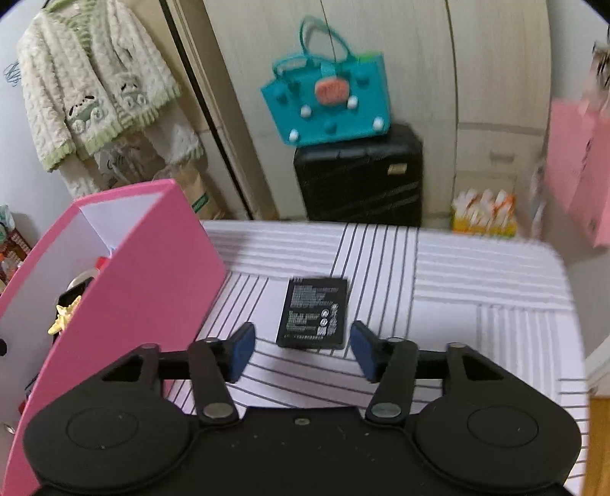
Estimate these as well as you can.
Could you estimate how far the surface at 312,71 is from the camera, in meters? Around 0.59 meters.
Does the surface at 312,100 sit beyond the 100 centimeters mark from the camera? no
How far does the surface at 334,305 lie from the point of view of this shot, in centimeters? I'd estimate 22 centimeters.
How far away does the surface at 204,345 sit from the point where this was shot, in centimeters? I'd estimate 9 centimeters.
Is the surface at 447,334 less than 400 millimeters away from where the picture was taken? yes
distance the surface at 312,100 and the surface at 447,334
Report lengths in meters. ~0.66 meters
